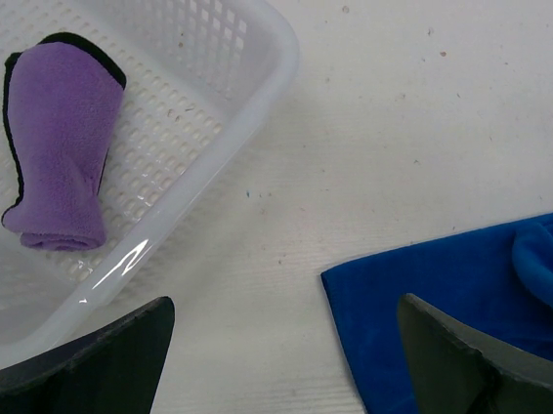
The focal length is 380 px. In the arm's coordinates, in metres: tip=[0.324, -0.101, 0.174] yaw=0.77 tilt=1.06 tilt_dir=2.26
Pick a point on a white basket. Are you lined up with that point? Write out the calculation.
White basket: pixel (274, 68)
Where the gripper would land, going straight down: (265, 310)
Offset right in the image ≈ -0.004 m
Offset up in the image ≈ 0.146 m
Image right, in the arm's axes = (cos(yaw), sin(yaw)) = (cos(0.77), sin(0.77)) = (0.718, 0.696)
Image up, in the arm's axes = (-sin(yaw), cos(yaw)) = (-0.696, 0.718)
Move = offset right × image right + offset up × image up = -0.004 × (0.718, 0.696) + 0.146 × (-0.696, 0.718) = (-0.104, 0.102) m
New position = tip + move = (0.324, -0.101) + (-0.104, 0.102) = (0.220, 0.001) m
Distance to move = √((-0.104)² + 0.102²) = 0.146 m
Lined up (within 0.02 m)? 0.146 ≥ 0.02, so no
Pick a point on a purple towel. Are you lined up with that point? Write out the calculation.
Purple towel: pixel (62, 137)
Where the gripper would land, going straight down: (265, 310)
Offset right in the image ≈ -0.137 m
Offset up in the image ≈ 0.107 m
Image right, in the arm's axes = (cos(yaw), sin(yaw)) = (cos(0.77), sin(0.77)) = (0.718, 0.696)
Image up, in the arm's axes = (-sin(yaw), cos(yaw)) = (-0.696, 0.718)
Move = offset right × image right + offset up × image up = -0.137 × (0.718, 0.696) + 0.107 × (-0.696, 0.718) = (-0.173, -0.019) m
New position = tip + move = (0.324, -0.101) + (-0.173, -0.019) = (0.151, -0.120) m
Distance to move = √((-0.173)² + (-0.019)²) = 0.174 m
Lined up (within 0.02 m)? 0.174 ≥ 0.02, so no
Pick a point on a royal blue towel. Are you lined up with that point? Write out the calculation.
Royal blue towel: pixel (447, 293)
Where the gripper would land, going straight down: (265, 310)
Offset right in the image ≈ 0.155 m
Offset up in the image ≈ 0.014 m
Image right, in the arm's axes = (cos(yaw), sin(yaw)) = (cos(0.77), sin(0.77)) = (0.718, 0.696)
Image up, in the arm's axes = (-sin(yaw), cos(yaw)) = (-0.696, 0.718)
Move = offset right × image right + offset up × image up = 0.155 × (0.718, 0.696) + 0.014 × (-0.696, 0.718) = (0.102, 0.118) m
New position = tip + move = (0.324, -0.101) + (0.102, 0.118) = (0.426, 0.017) m
Distance to move = √(0.102² + 0.118²) = 0.156 m
Lined up (within 0.02 m)? 0.156 ≥ 0.02, so no
